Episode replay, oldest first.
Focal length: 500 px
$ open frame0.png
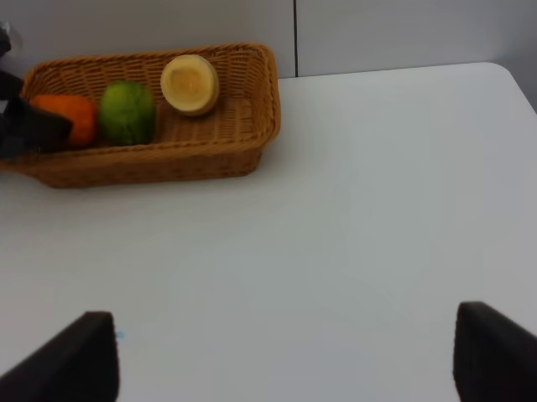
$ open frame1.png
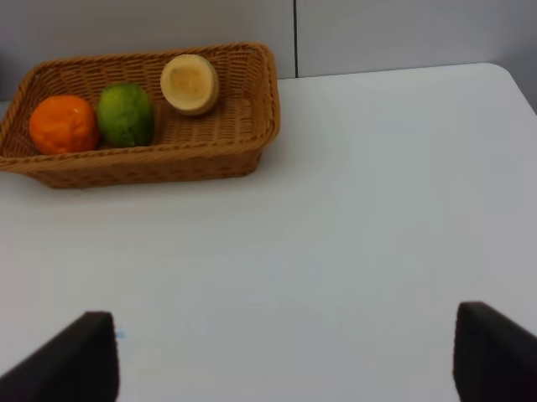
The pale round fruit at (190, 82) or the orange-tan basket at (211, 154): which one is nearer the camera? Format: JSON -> {"answer": "orange-tan basket"}
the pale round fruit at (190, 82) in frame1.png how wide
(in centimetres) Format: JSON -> {"answer_cm": 6.6}
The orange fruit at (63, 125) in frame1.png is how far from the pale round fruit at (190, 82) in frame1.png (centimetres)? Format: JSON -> {"answer_cm": 14.3}
